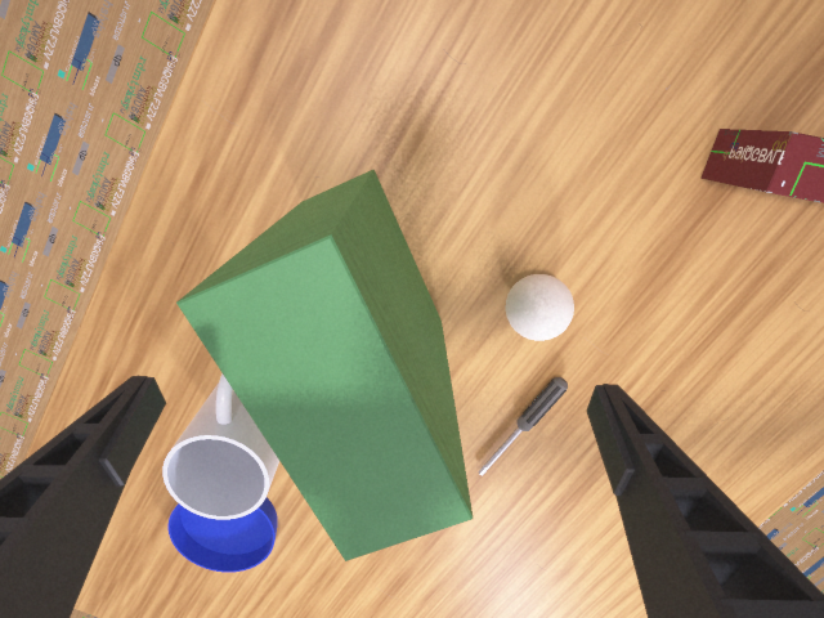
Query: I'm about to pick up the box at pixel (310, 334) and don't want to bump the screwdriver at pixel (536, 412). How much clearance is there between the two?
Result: ~10.4 centimetres
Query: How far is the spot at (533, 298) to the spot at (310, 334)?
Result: ~20.7 centimetres
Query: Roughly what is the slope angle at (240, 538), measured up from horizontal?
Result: ~0°
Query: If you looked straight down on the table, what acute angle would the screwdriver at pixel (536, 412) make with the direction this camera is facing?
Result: ~35°
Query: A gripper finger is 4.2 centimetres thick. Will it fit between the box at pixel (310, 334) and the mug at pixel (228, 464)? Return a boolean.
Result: True
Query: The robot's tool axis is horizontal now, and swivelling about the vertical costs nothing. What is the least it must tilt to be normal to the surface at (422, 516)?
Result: ~90°
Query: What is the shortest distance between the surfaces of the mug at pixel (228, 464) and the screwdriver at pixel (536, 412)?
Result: ~16.7 centimetres
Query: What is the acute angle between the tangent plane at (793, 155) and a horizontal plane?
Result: ~0°
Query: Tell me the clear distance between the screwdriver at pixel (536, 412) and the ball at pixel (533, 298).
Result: ~5.1 centimetres
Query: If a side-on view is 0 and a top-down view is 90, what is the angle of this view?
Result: ~68°
